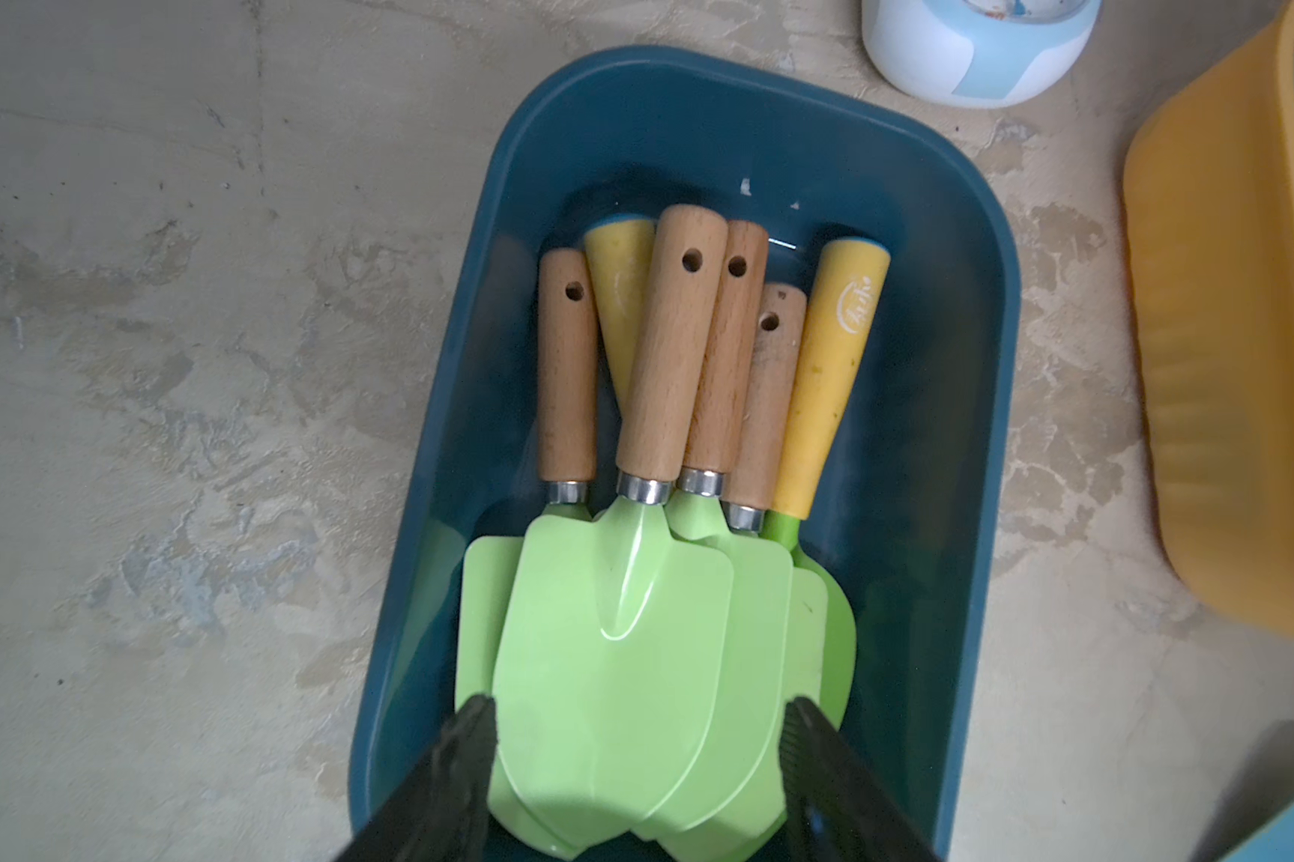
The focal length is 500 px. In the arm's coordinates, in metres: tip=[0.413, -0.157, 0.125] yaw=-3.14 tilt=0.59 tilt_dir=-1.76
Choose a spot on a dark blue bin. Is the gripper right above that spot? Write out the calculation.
Dark blue bin: at (655, 126)
Spot straight below the gripper: (621, 628)
Error right in the image ≈ 0.010 m
Error up in the image ≈ 0.155 m
Image right, in the arm's axes = (cos(yaw), sin(yaw)) = (cos(-3.14), sin(-3.14)) = (-1.000, -0.002)
Image up, in the arm's axes = (-sin(yaw), cos(yaw)) = (0.002, -1.000)
Move = error right · image right + error up · image up = 0.010 · (-1.000, -0.002) + 0.155 · (0.002, -1.000) = (-0.010, -0.155) m
New position = tip + move = (0.413, -0.157) + (-0.010, -0.155) = (0.403, -0.312) m
Distance to move = √((-0.010)² + (-0.155)²) = 0.155 m
Lined up (within 0.02 m)? 0.155 ≥ 0.02, so no
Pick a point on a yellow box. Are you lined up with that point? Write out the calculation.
Yellow box: at (1240, 395)
Spot straight below the gripper: (621, 628)
Error right in the image ≈ 0.229 m
Error up in the image ≈ 0.075 m
Image right, in the arm's axes = (cos(yaw), sin(yaw)) = (cos(-3.14), sin(-3.14)) = (-1.000, -0.002)
Image up, in the arm's axes = (-sin(yaw), cos(yaw)) = (0.002, -1.000)
Move = error right · image right + error up · image up = 0.229 · (-1.000, -0.002) + 0.075 · (0.002, -1.000) = (-0.229, -0.075) m
New position = tip + move = (0.413, -0.157) + (-0.229, -0.075) = (0.184, -0.232) m
Distance to move = √((-0.229)² + (-0.075)²) = 0.241 m
Lined up (within 0.02 m)? 0.241 ≥ 0.02, so no
